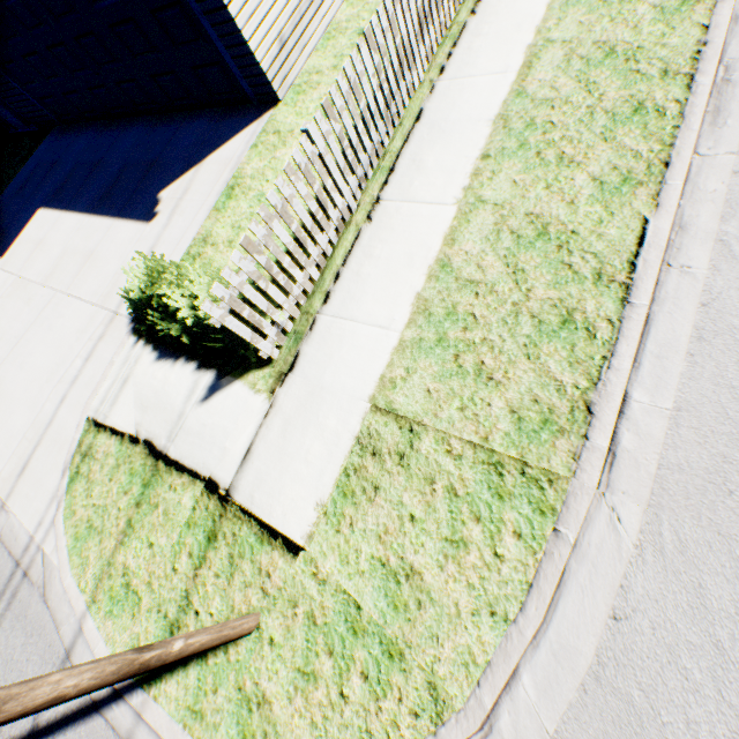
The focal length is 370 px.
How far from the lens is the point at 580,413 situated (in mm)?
3104

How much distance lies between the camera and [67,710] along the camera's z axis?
3930 millimetres

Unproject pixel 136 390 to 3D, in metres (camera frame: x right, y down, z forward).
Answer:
(-3.36, 0.31, 5.34)

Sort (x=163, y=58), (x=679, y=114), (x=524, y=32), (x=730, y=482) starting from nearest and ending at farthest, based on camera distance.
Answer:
(x=730, y=482) < (x=679, y=114) < (x=524, y=32) < (x=163, y=58)

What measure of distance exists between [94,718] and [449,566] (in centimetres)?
409

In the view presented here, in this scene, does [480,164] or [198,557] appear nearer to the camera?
[198,557]

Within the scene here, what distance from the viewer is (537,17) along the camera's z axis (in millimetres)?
5184

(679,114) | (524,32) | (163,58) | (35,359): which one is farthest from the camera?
(163,58)

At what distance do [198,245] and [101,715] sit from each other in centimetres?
623

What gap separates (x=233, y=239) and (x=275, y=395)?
313cm

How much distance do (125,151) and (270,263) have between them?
803 centimetres

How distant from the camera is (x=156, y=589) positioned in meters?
3.97

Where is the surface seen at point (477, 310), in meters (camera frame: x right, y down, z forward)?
(1.12, -0.61, 3.82)

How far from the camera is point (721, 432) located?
2807mm

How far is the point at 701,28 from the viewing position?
4.10m

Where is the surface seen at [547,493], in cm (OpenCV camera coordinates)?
(144, 100, 297)

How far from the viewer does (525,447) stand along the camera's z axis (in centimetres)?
316

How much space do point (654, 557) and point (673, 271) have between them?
2457 mm

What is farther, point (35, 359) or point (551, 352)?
point (35, 359)

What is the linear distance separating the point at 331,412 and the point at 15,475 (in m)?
5.49

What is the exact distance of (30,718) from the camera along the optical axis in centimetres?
404

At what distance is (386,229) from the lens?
4.73m

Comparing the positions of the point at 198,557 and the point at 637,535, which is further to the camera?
the point at 198,557
